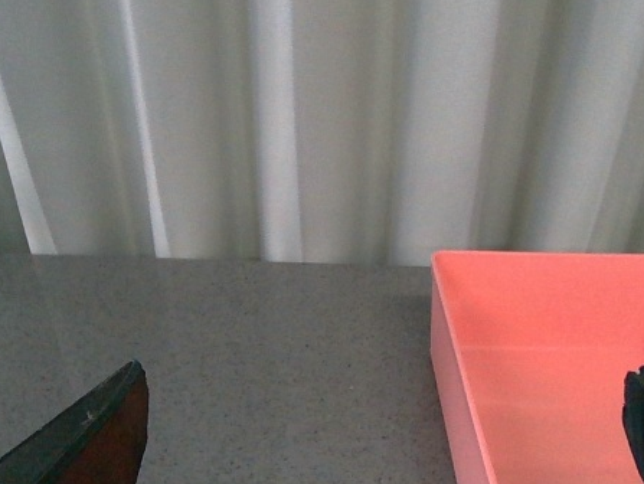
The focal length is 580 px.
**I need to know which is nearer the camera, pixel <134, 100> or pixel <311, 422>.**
Pixel <311, 422>, I think.

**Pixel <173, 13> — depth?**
Estimated at 58.5 cm.

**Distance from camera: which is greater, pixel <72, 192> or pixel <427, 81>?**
Pixel <72, 192>, I'd say.

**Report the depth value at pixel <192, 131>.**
Close to 66.0 cm.

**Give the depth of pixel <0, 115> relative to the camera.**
Roughly 63.4 cm from the viewpoint.

